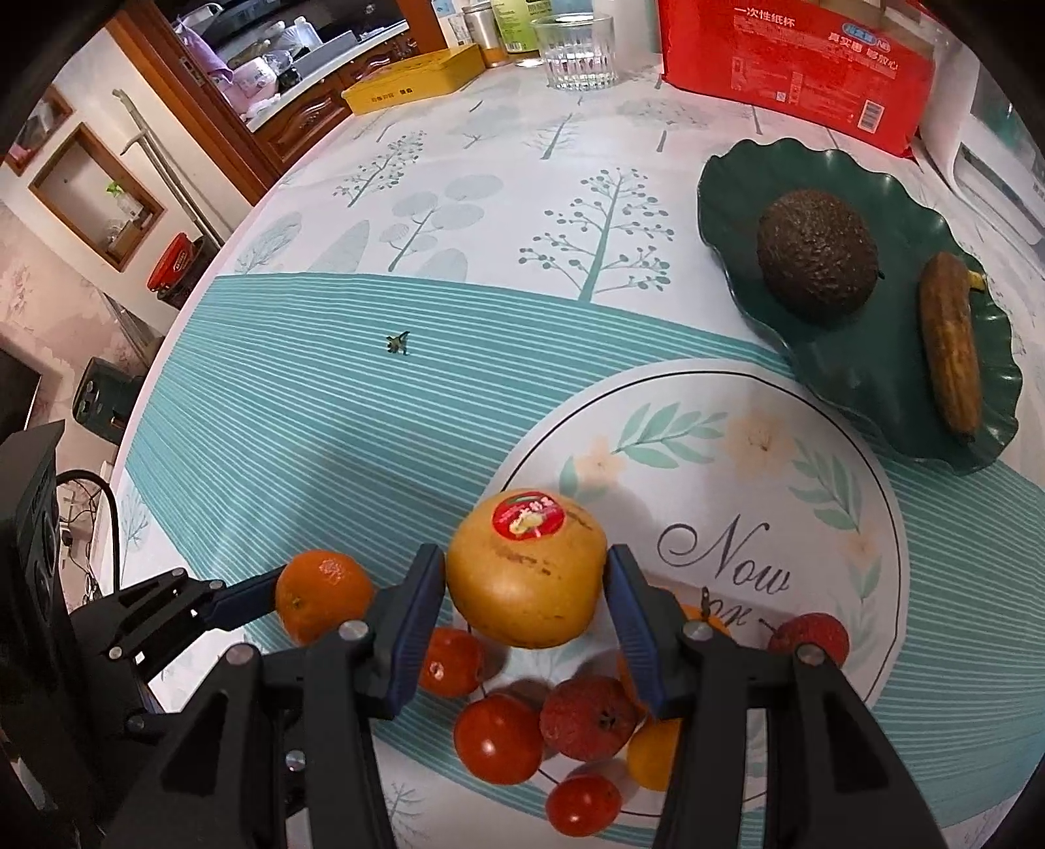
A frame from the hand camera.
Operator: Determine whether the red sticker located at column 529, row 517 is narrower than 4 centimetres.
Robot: yep
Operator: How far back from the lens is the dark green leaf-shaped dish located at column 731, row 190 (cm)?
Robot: around 17.0 centimetres
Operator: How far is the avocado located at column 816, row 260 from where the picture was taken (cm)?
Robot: around 11.7 centimetres
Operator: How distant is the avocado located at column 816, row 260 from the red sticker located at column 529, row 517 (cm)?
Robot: around 15.2 centimetres
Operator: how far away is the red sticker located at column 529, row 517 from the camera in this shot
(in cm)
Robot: around 10.9 centimetres
